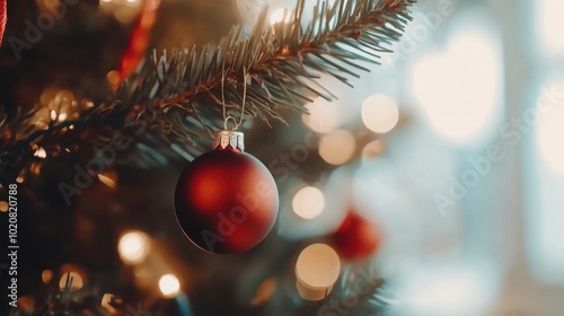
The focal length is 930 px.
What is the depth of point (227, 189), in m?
0.51
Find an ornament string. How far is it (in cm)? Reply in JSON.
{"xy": [223, 98], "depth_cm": 54.5}
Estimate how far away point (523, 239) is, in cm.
74.3
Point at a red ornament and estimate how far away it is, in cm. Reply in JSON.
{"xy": [226, 198], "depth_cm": 51.3}
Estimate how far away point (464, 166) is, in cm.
73.5
